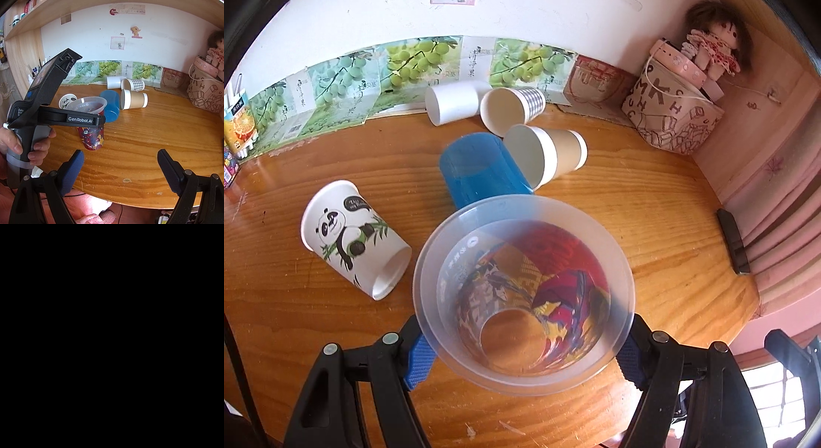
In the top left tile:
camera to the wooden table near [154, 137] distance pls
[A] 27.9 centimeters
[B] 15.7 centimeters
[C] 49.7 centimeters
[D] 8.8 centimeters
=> [A]
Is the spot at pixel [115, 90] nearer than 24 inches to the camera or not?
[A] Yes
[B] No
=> [A]
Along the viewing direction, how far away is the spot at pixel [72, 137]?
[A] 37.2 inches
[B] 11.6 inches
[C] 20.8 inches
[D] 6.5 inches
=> [B]
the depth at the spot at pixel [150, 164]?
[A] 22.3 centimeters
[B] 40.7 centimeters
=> [A]
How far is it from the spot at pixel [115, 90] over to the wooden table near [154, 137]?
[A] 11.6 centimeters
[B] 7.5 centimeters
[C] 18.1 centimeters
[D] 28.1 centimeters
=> [D]
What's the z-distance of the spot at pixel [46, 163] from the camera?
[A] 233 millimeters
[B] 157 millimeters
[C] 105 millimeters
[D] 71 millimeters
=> [A]
